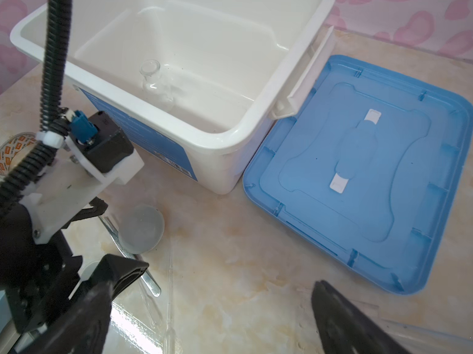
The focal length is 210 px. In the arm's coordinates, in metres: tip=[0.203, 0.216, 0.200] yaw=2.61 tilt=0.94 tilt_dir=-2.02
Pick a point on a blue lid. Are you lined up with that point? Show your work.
Blue lid: pixel (354, 169)
Where the gripper would land if it went straight down: (225, 289)
Offset right in the image ≈ 0.199 m
Offset up in the image ≈ 0.149 m
Image right, in the arm's axes = (cos(yaw), sin(yaw)) = (cos(2.61), sin(2.61)) = (-0.862, 0.507)
Image up, in the arm's axes = (-sin(yaw), cos(yaw)) = (-0.507, -0.862)
Move = offset right · image right + offset up · image up = 0.199 · (-0.862, 0.507) + 0.149 · (-0.507, -0.862) = (-0.247, -0.028) m
New position = tip + move = (0.203, 0.216) + (-0.247, -0.028) = (-0.044, 0.188) m
Length of the move = √((-0.247)² + (-0.028)²) = 0.249 m
Lined up (within 0.02 m)? 0.249 ≥ 0.02, so no
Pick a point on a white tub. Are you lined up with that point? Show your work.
White tub: pixel (229, 42)
Where the gripper would land if it went straight down: (225, 289)
Offset right in the image ≈ 0.023 m
Offset up in the image ≈ 0.334 m
Image right, in the arm's axes = (cos(yaw), sin(yaw)) = (cos(2.61), sin(2.61)) = (-0.862, 0.507)
Image up, in the arm's axes = (-sin(yaw), cos(yaw)) = (-0.507, -0.862)
Move = offset right · image right + offset up · image up = 0.023 · (-0.862, 0.507) + 0.334 · (-0.507, -0.862) = (-0.189, -0.276) m
New position = tip + move = (0.203, 0.216) + (-0.189, -0.276) = (0.014, -0.060) m
Length of the move = √((-0.189)² + (-0.276)²) = 0.335 m
Lined up (within 0.02 m)? 0.335 ≥ 0.02, so no
